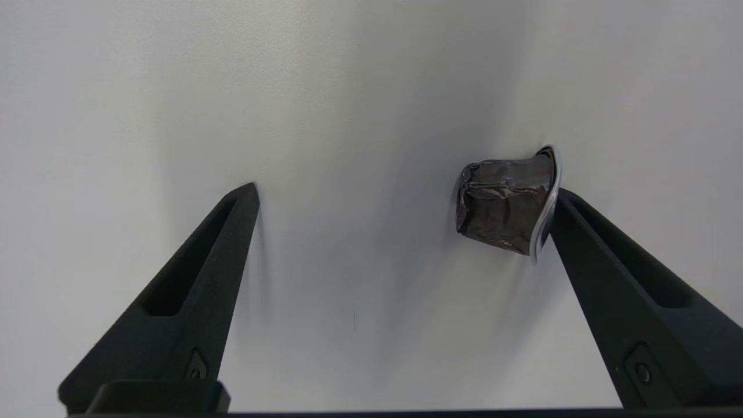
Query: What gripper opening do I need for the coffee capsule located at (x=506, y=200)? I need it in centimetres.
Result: 3.0 cm.
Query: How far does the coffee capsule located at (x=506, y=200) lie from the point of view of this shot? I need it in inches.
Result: 4.2 in.
